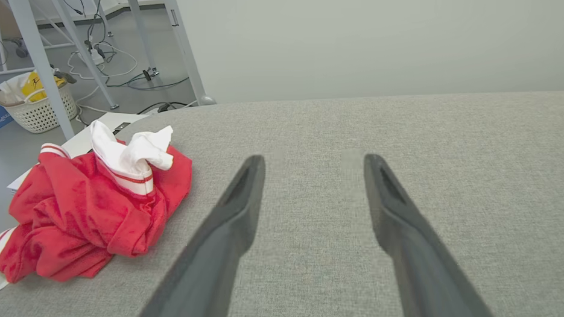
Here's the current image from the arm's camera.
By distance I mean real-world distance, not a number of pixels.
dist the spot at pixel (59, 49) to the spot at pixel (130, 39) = 51.6 cm
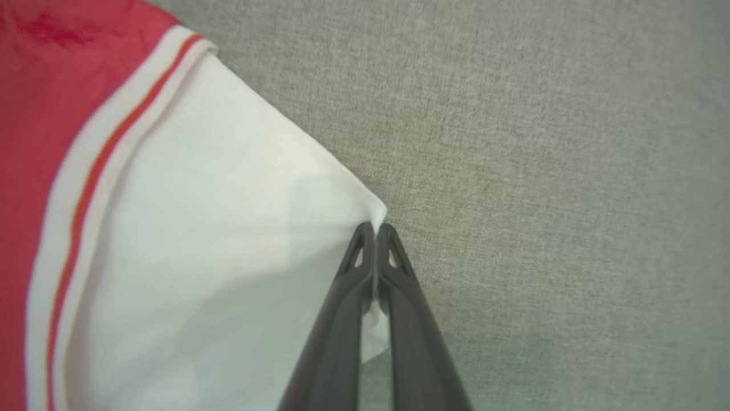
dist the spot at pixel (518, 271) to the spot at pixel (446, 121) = 6.8 cm
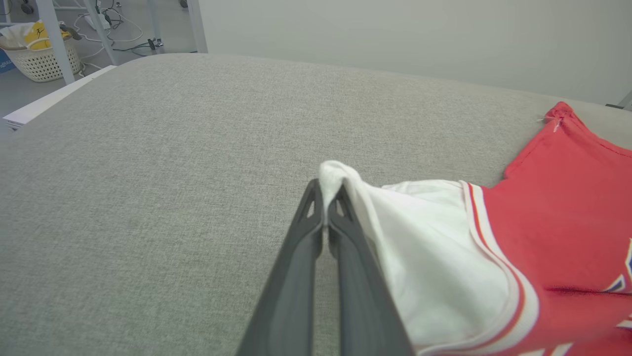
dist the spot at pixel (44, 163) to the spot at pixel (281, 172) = 20.3 cm
